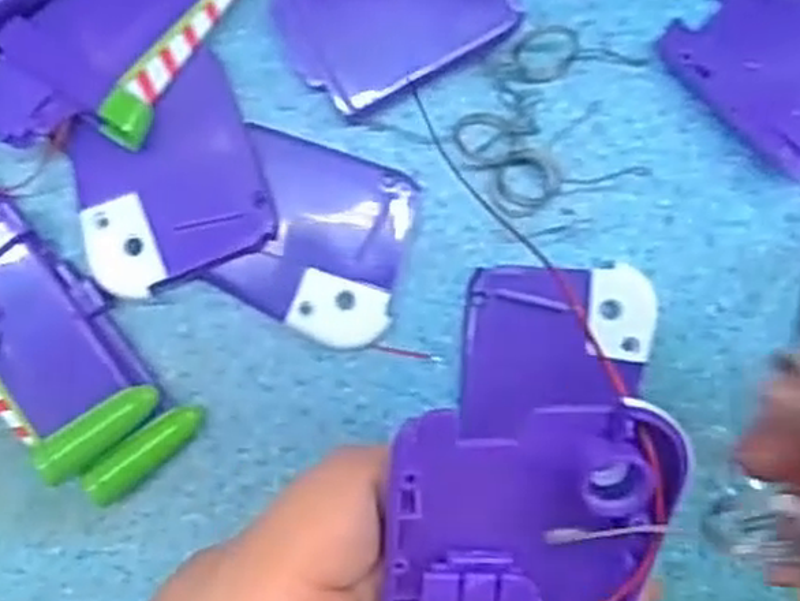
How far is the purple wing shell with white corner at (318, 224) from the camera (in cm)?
27.0
